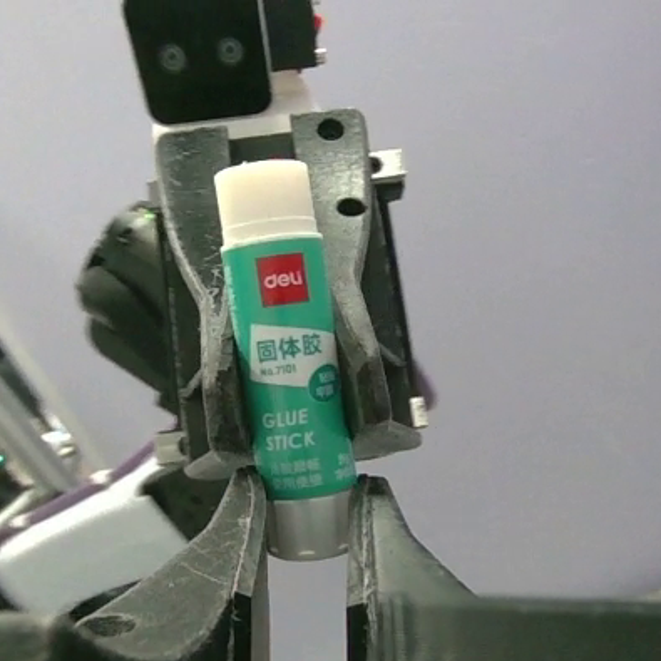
Quick check: width of the green glue stick?
1.8cm.
Whats the length of the green glue stick
7.6cm.
How wide does the round white cap measure?
1.8cm.
From where this photo was taken, how far away is the round white cap?
13.8cm.
